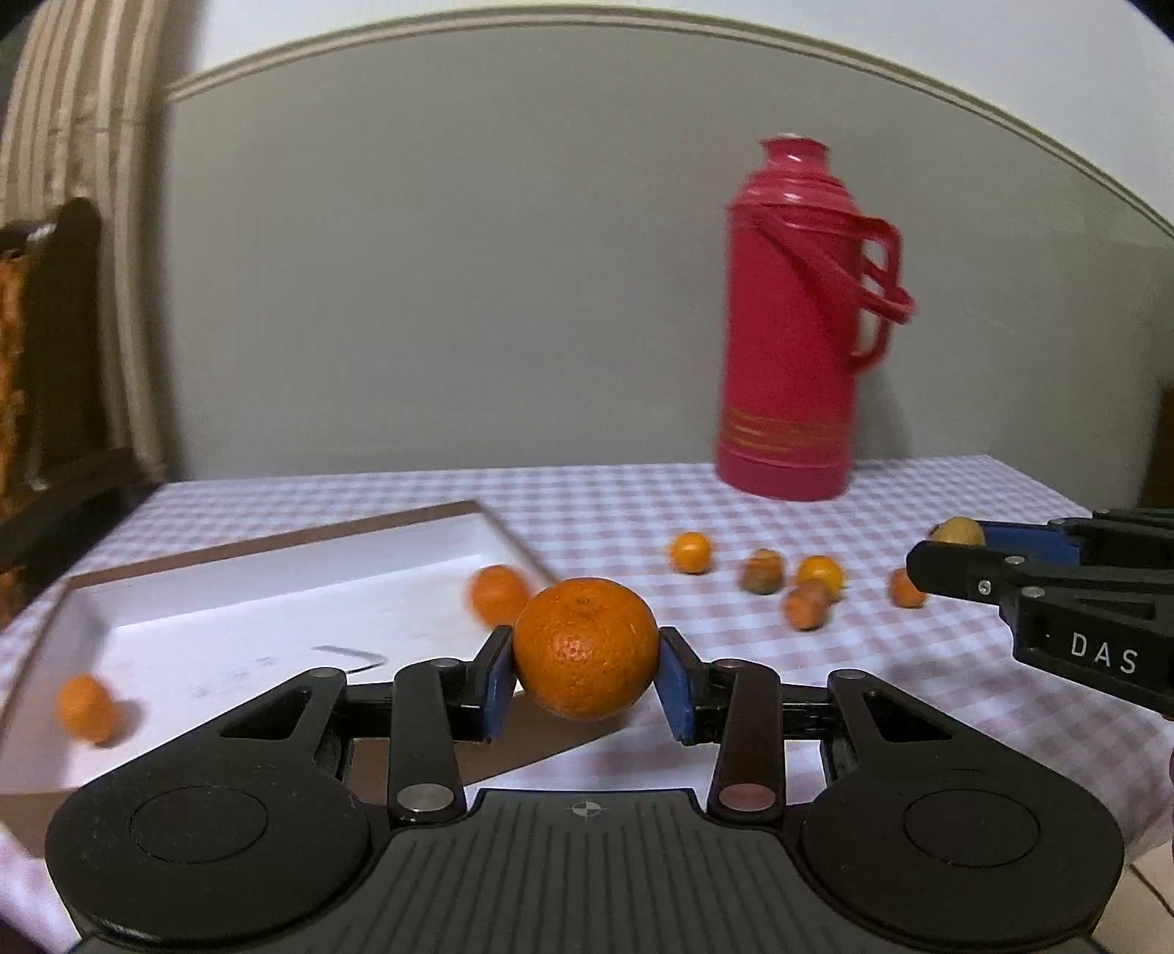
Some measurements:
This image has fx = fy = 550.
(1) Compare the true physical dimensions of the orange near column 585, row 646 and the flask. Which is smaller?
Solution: the orange
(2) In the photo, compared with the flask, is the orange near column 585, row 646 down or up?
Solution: down
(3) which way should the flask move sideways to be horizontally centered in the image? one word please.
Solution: left
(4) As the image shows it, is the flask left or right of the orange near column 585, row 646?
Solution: right
